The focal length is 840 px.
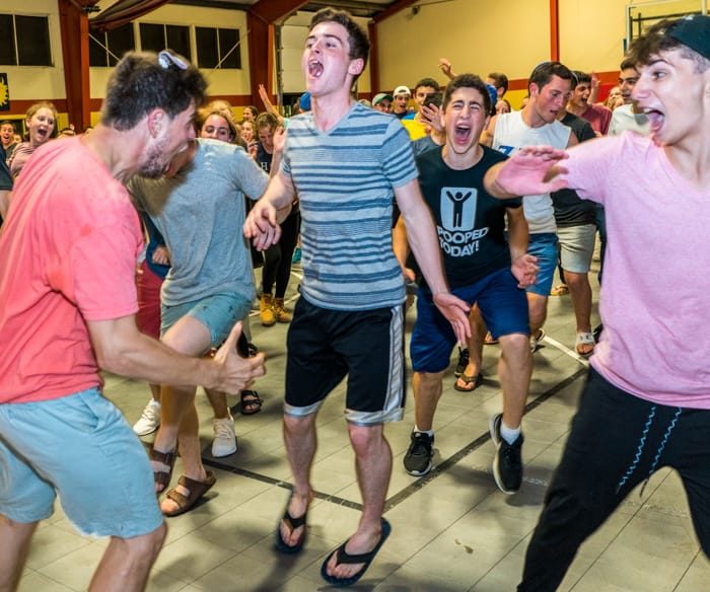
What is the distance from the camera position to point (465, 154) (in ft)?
13.4

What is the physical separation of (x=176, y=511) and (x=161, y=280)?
1.14 metres

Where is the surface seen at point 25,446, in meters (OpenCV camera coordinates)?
(-0.90, 0.41, 2.29)

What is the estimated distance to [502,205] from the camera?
407cm

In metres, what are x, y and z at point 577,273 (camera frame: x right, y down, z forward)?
(1.65, -0.17, 6.17)

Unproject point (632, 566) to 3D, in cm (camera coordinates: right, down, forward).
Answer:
(107, 104, 323)

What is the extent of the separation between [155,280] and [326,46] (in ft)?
5.25

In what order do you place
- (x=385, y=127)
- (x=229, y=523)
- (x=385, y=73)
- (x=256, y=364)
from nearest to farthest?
(x=256, y=364)
(x=385, y=127)
(x=229, y=523)
(x=385, y=73)

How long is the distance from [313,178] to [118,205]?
1.18 meters

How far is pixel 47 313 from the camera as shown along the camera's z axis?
2229 millimetres

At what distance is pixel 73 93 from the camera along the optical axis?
1727 cm

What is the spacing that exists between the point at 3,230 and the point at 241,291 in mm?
1486

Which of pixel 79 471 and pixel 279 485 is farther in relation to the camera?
pixel 279 485

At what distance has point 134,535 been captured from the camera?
238 centimetres

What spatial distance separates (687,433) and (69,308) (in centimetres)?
170

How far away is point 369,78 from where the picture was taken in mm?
24578

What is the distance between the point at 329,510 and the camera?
3818 mm

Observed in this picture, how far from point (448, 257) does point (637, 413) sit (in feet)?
6.33

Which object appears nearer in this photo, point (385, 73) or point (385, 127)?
point (385, 127)

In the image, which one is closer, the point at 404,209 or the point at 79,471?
the point at 79,471

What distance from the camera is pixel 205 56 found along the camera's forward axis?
20.0 meters

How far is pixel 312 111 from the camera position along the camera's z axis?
3.30 meters

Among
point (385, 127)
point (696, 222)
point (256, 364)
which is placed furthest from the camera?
point (385, 127)
